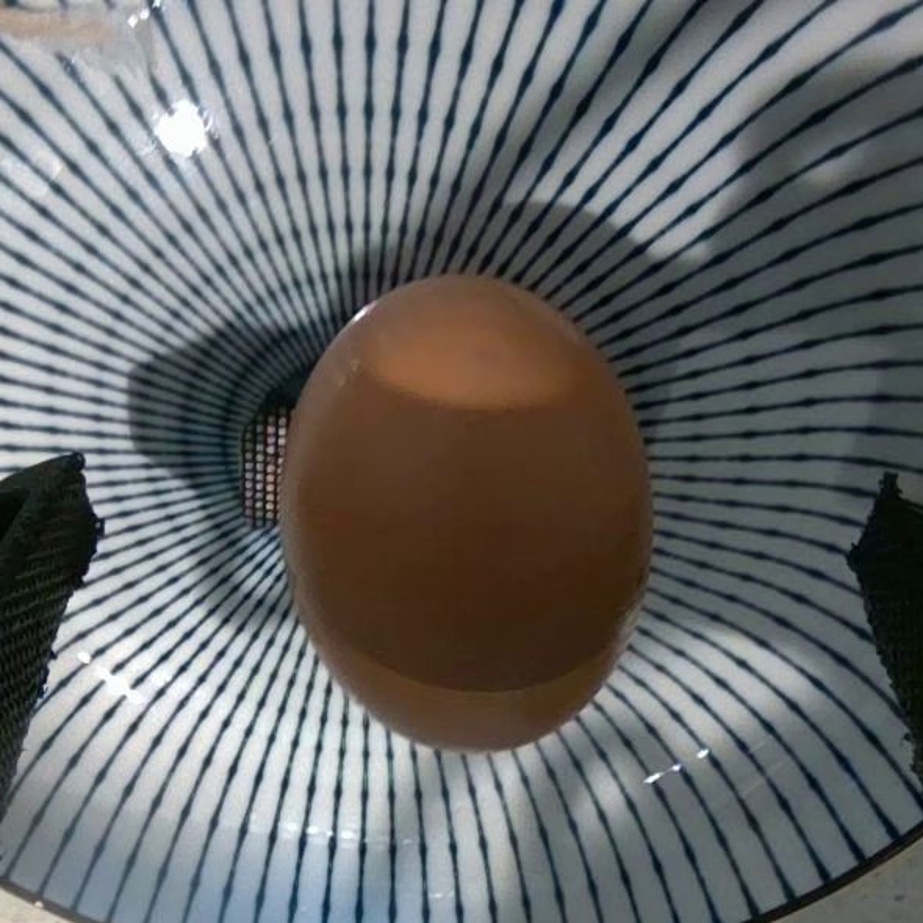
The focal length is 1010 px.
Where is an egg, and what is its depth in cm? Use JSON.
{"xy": [465, 510], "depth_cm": 10.3}
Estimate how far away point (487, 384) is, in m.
0.100
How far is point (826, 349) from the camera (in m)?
0.125
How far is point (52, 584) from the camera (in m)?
0.112
